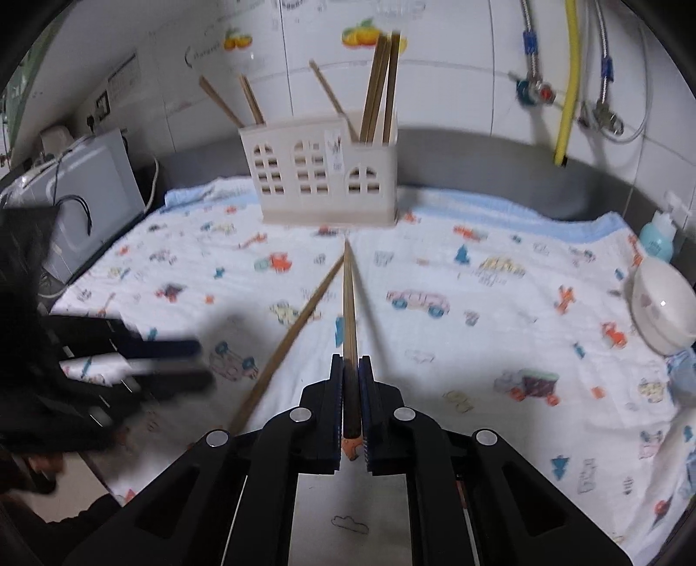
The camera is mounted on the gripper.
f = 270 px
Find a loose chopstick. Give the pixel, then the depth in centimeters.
(x=287, y=335), 21 cm
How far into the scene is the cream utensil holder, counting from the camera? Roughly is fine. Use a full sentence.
Looking through the camera, the cream utensil holder is about 29 cm away.
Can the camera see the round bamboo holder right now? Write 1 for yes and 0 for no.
0
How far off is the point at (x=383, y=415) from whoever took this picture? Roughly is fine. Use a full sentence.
In this image, the depth of the point at (x=383, y=415) is roughly 8 cm.
